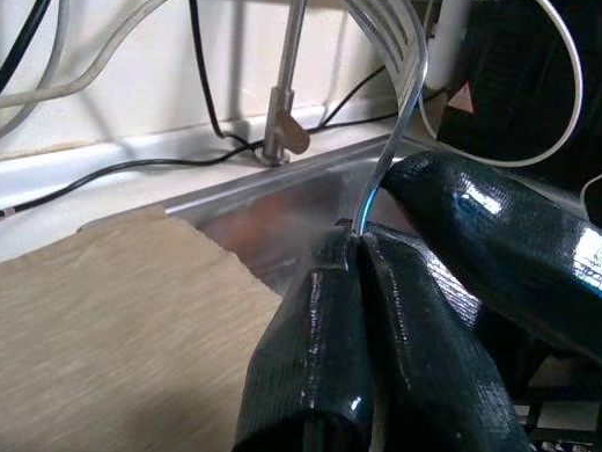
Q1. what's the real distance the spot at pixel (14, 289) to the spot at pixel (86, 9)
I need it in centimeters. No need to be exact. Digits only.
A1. 23

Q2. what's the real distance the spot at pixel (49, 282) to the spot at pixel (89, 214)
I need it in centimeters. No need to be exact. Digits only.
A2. 10

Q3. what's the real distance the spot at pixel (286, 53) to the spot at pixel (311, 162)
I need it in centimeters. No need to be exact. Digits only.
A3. 14

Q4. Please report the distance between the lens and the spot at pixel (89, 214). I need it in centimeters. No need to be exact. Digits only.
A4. 42

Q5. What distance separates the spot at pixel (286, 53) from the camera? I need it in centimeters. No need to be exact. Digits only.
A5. 52

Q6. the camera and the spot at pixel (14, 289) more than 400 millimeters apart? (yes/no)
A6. no

